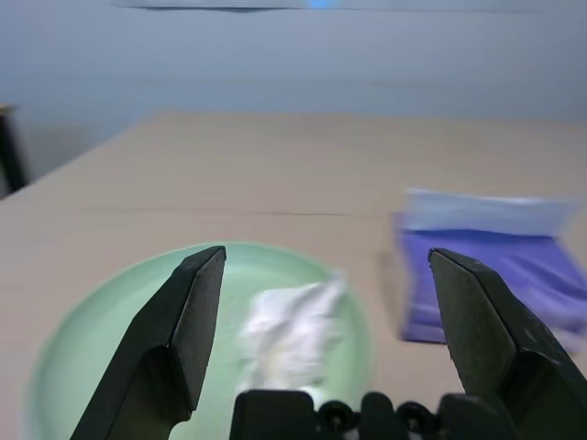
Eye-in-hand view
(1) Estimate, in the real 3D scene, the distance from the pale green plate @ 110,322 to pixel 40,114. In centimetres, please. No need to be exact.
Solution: About 148 centimetres
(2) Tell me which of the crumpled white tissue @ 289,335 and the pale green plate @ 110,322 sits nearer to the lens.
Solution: The crumpled white tissue
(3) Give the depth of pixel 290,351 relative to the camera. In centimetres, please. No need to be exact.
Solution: About 18 centimetres
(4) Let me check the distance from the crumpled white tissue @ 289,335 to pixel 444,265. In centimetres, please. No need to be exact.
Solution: About 10 centimetres
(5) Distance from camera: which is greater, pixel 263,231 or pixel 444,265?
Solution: Pixel 263,231
